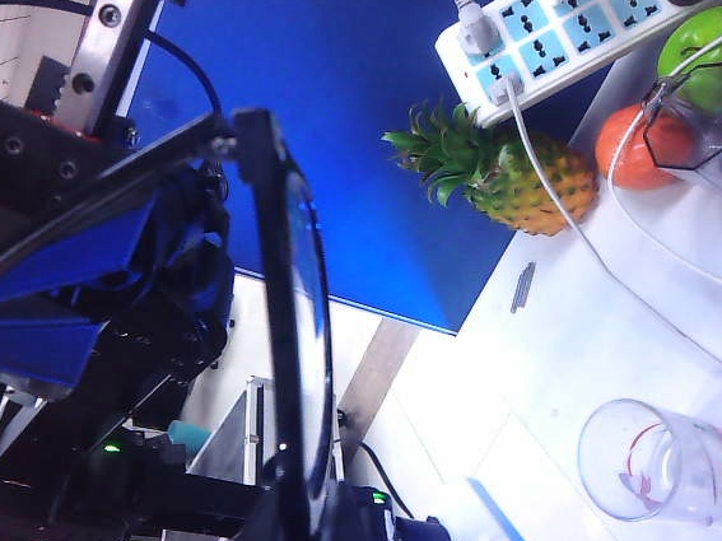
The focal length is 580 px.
the point at <93, 334> to the point at <711, 391> dist (cm) = 44.2
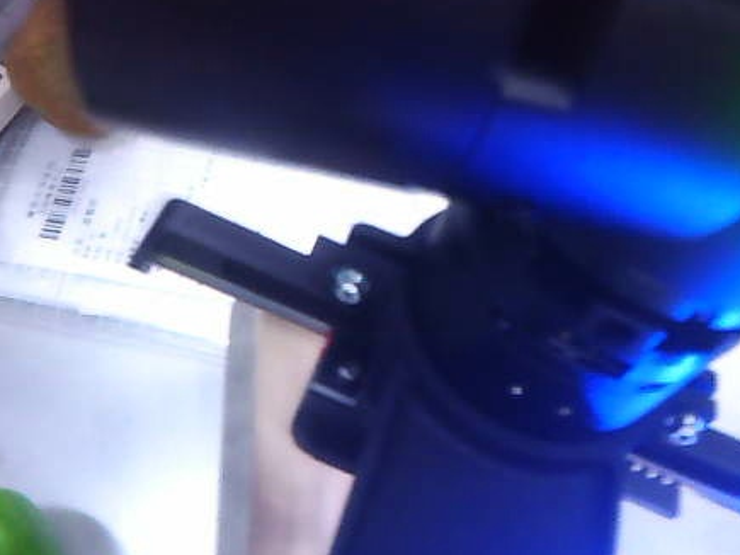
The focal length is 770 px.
the point at <155, 360> to the point at <402, 276> dist (cm) = 19.8
